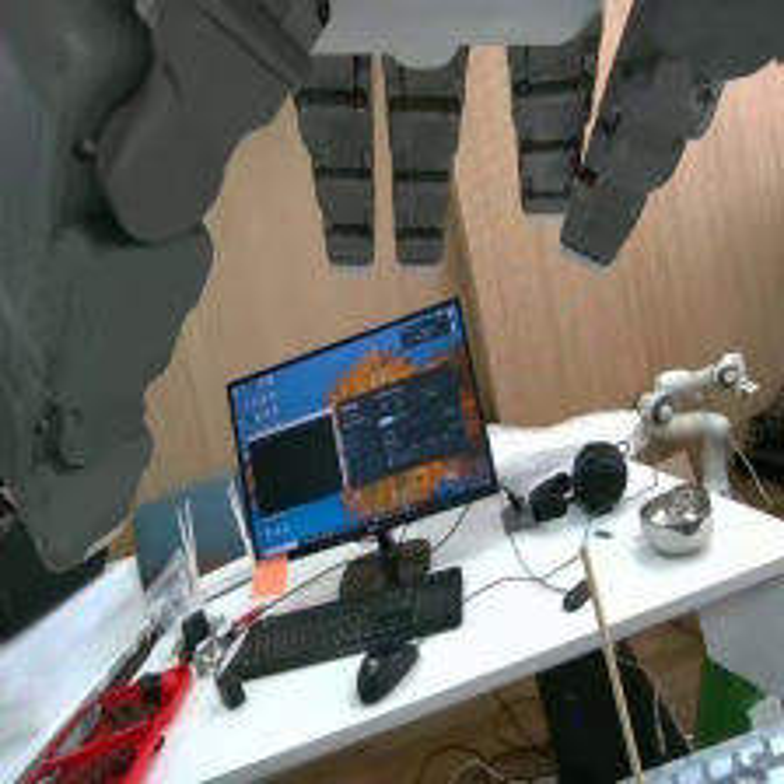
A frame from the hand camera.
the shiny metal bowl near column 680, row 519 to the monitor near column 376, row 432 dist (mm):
574
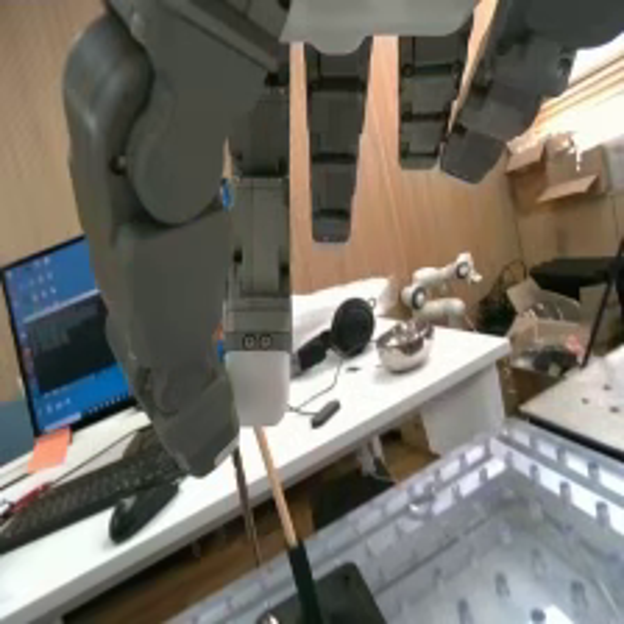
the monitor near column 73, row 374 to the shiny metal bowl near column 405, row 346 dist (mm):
737
